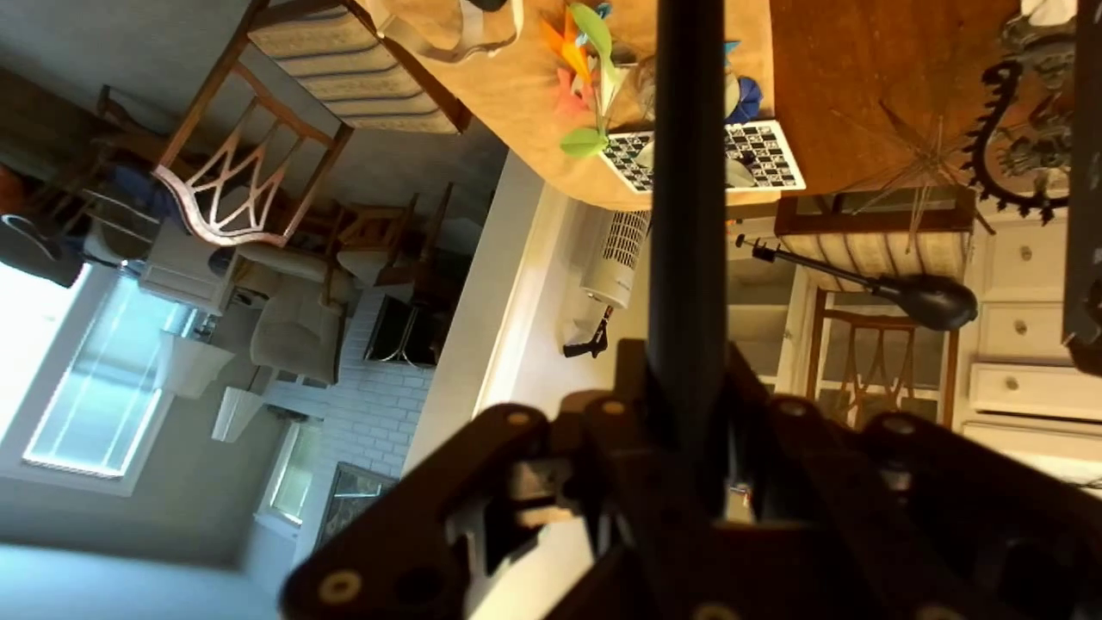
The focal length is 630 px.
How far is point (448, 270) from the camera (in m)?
3.429
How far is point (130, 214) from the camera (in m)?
3.015
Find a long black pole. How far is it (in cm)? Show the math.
Pixel: (686, 334)
Edge pixels: (652, 242), (724, 242)
Span in the image = 724 - 652 = 72 px
Actual span ~ 1.6 cm
Distance = focal length * actual span / span in the image = 630 * 1.6 / 72 = 14.0 cm
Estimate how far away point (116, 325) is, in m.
3.773
